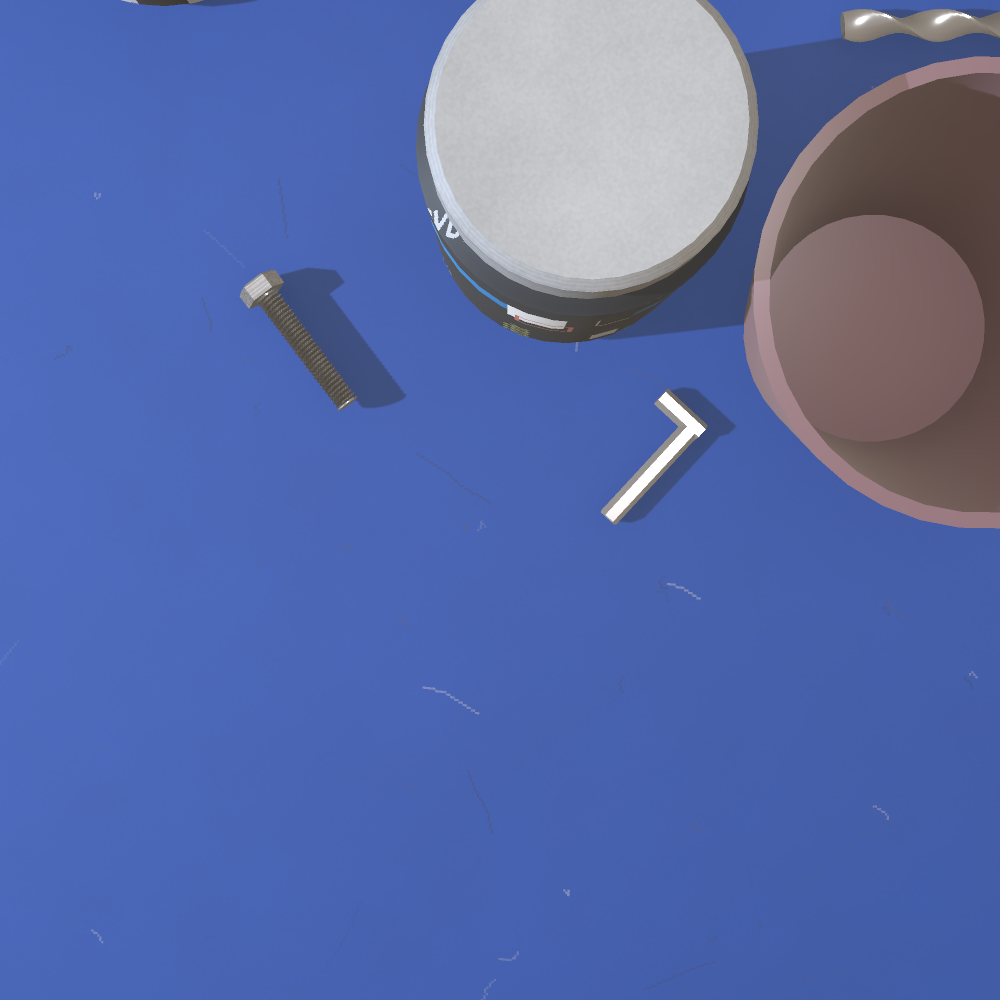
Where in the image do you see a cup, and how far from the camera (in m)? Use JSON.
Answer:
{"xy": [892, 295], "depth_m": 0.317}

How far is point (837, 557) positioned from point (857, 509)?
0.013m

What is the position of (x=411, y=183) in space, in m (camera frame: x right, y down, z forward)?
(-0.022, -0.078, 0.319)

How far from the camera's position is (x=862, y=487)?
243 millimetres

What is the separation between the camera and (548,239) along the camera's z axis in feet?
0.740

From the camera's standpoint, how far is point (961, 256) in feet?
1.036

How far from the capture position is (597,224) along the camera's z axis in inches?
8.87

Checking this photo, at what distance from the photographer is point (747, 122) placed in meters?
0.225

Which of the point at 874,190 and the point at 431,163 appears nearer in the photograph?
the point at 431,163

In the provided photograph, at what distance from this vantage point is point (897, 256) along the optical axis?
1.037 feet

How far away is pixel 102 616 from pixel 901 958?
0.219 m

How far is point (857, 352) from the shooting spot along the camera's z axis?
317 millimetres

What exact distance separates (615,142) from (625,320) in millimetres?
56

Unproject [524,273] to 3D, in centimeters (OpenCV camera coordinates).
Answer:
(0.4, -4.0, 22.7)

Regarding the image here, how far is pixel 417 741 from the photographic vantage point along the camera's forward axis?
12.84 inches

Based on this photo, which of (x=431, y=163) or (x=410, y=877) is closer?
(x=431, y=163)

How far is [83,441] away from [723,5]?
191mm

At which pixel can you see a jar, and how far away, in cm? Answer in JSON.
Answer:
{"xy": [584, 157], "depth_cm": 22.5}

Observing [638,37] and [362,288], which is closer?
[638,37]
